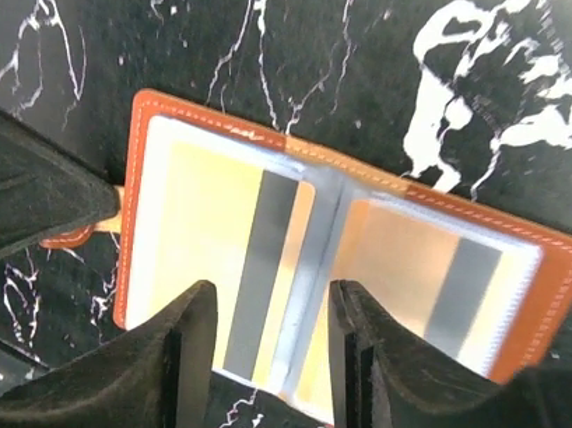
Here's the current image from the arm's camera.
Between point x=252, y=162 and point x=484, y=11, the one lying at greater depth is point x=252, y=162.
Measured from the camera, point x=267, y=53 is 18.0 cm away.
Point x=252, y=162 lies at a distance from point x=267, y=53 of about 3.6 cm.
The range from the camera to point x=453, y=239 is 17.3 cm.
